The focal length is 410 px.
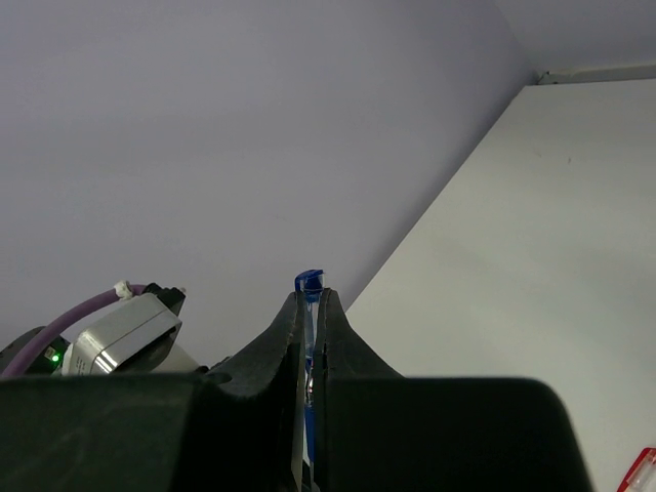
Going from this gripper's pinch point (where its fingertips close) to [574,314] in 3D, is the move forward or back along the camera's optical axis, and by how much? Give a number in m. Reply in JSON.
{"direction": "forward", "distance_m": 0.259}

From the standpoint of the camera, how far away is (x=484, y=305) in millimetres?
493

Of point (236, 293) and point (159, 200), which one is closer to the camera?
point (159, 200)

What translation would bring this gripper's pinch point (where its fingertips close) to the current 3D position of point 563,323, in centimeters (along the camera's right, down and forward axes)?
(24.4, 5.7, 26.2)

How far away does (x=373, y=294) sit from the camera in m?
0.661

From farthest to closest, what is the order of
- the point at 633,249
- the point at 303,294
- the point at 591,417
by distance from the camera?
the point at 633,249 > the point at 591,417 > the point at 303,294

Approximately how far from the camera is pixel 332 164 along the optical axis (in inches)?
24.68

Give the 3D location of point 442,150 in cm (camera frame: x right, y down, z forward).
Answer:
(18.9, -16.6, 68.2)

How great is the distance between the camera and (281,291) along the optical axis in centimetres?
66.3

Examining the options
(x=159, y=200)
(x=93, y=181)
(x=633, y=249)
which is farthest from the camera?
(x=159, y=200)

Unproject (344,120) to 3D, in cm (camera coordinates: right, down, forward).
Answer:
(2.2, -19.4, 61.2)

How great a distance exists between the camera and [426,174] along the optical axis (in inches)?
27.04

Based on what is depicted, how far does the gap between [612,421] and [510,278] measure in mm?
189

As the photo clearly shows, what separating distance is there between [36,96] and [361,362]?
0.561 meters

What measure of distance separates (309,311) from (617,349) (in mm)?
366

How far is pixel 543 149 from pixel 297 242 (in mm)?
387

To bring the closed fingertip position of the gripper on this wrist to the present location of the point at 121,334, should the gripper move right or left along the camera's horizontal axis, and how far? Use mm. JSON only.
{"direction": "left", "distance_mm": 88}

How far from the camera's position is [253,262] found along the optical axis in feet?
2.074

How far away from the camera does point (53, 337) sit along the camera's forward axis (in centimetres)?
22.5

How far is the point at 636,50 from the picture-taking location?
54.0cm

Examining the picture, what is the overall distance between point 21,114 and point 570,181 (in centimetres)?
67.2

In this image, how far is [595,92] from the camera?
0.565 metres

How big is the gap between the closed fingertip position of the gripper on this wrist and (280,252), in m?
0.499

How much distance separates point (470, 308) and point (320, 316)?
1.418ft

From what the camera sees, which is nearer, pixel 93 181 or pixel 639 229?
pixel 639 229

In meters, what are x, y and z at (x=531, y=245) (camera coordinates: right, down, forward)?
(0.247, -0.004, 0.495)

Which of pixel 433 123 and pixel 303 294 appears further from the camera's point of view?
pixel 433 123
